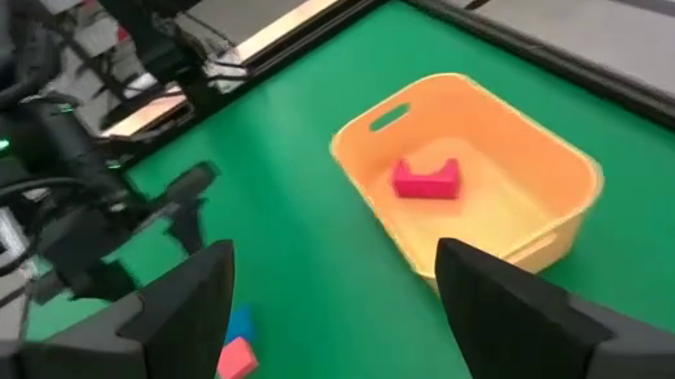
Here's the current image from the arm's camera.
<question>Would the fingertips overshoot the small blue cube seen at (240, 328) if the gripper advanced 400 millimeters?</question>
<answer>yes</answer>
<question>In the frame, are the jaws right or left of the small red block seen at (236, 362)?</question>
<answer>right</answer>
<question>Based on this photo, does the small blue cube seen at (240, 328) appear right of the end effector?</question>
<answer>no</answer>
